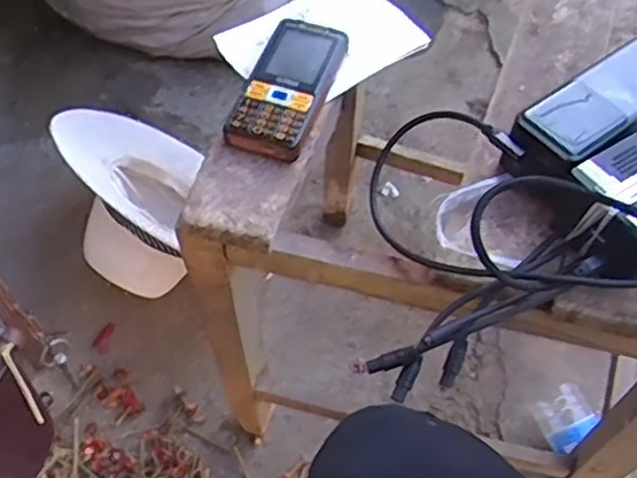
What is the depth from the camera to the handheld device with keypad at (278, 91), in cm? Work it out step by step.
Edge pixels: (316, 24), (255, 155)
True size across the line of sight ≈ 10.9 cm
Apparent size = √((316 - 255)² + (155 - 24)²) = 145 px
Focal length ≈ 680 px
Distance = focal length · true size / apparent size = 680 · 10.9 / 145 = 51.1 cm
